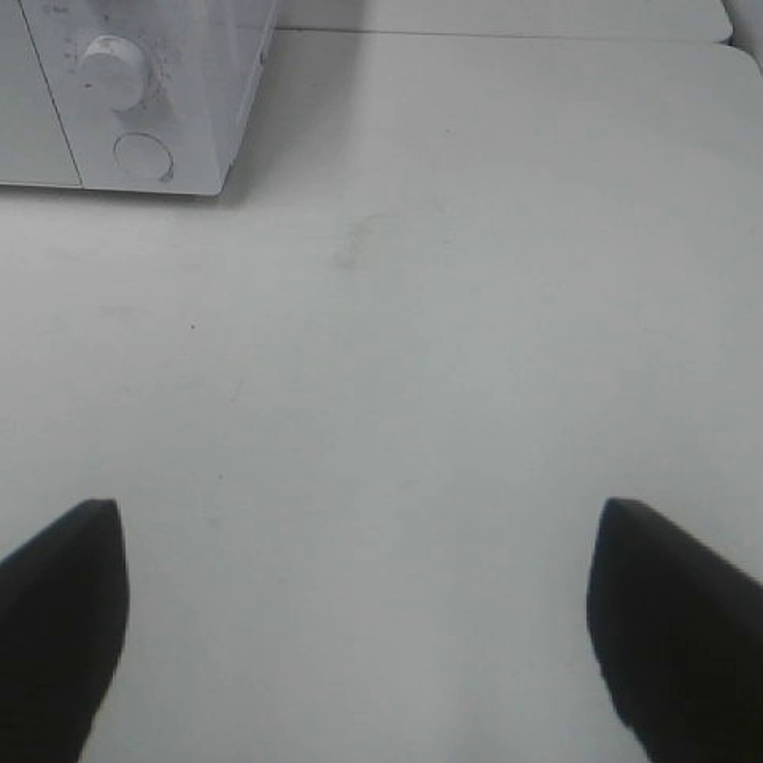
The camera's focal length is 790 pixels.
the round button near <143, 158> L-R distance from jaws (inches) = 4.9 left
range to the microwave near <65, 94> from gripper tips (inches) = 16.9
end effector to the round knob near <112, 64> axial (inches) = 14.2
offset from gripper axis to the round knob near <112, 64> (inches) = 4.9 left, then 2.5 up
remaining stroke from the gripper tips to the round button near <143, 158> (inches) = 16.3
